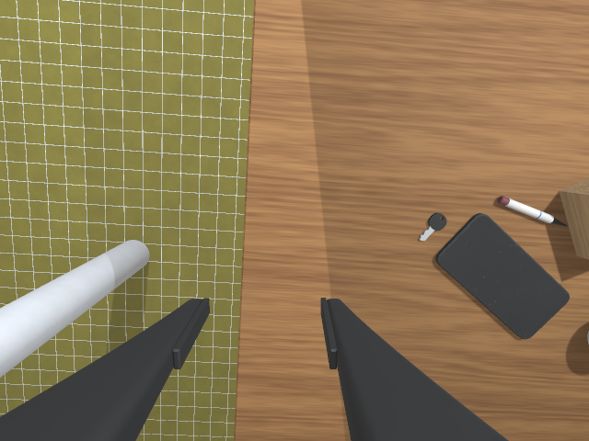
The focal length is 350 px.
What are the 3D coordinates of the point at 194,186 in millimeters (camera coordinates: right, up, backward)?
(-287, 99, -1004)

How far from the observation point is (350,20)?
14.17 inches

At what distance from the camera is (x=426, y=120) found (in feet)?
1.247

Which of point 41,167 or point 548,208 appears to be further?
point 41,167

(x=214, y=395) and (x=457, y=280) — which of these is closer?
(x=457, y=280)

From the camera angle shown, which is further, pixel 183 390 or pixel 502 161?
pixel 183 390

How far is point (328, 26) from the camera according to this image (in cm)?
36.0

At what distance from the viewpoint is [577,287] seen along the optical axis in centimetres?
42.0

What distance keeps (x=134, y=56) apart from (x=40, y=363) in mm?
968

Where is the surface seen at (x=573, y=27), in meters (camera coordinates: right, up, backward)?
(0.294, 0.204, -0.367)

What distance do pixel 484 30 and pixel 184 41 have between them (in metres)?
0.805

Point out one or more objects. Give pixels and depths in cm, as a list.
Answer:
- key (434, 225): 39.7 cm
- phone (502, 276): 40.6 cm
- pen (528, 210): 39.1 cm

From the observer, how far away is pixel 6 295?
1045 millimetres

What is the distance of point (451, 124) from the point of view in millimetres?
381

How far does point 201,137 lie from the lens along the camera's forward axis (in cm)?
98.1

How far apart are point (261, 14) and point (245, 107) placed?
0.631 m

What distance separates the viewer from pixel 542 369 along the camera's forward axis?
1.438 ft

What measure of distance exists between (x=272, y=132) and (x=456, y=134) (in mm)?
201
